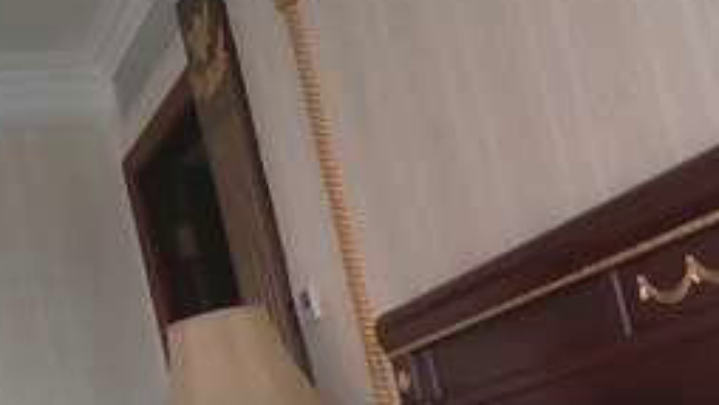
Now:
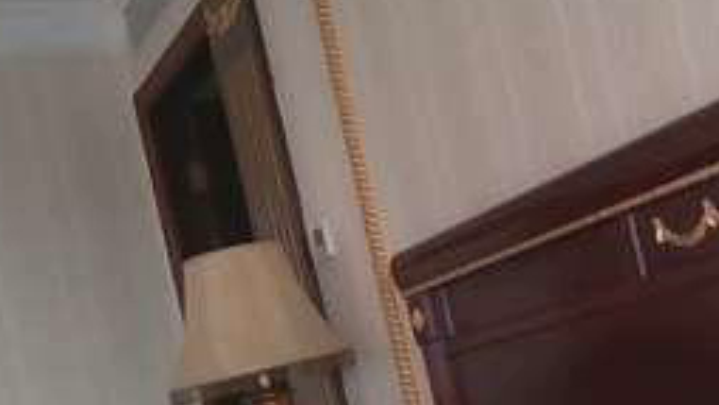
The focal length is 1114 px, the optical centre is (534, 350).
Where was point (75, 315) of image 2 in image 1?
[61, 382]
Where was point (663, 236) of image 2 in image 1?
[647, 293]
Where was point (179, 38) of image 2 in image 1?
[166, 104]
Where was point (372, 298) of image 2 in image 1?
[358, 361]
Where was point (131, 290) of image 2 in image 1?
[119, 355]
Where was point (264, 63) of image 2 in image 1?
[249, 127]
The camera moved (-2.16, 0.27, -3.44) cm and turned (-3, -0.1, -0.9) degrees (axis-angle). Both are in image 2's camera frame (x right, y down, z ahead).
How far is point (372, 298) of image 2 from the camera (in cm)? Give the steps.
In image 1: (358, 361)
Lens distortion: small
Corrected for the turn = (358, 361) rotated by (3, 0.1, 0.9) degrees = (360, 300)
Shift in x = 360 - 372 = -12 px
Pixels from centre = 360 - 534 = -174 px
Depth = (focal length * move right - pixels from centre * move ahead) / shift = (1114 * (-2.16) - (-174) * (-3.44)) / (-12) = (-2406.24 - 598.56) / (-12) = -3004.8 / (-12) = 250.4 cm
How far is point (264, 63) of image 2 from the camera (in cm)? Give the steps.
In image 1: (249, 127)
Lens distortion: small
Corrected for the turn = (249, 127) rotated by (3, 0.1, 0.9) degrees = (252, 61)
Shift in x = 252 - 264 = -12 px
Pixels from centre = 252 - 534 = -282 px
Depth = (focal length * move right - pixels from centre * move ahead) / shift = (1114 * (-2.16) - (-282) * (-3.44)) / (-12) = (-2406.24 - 970.08) / (-12) = -3376.32 / (-12) = 281.4 cm
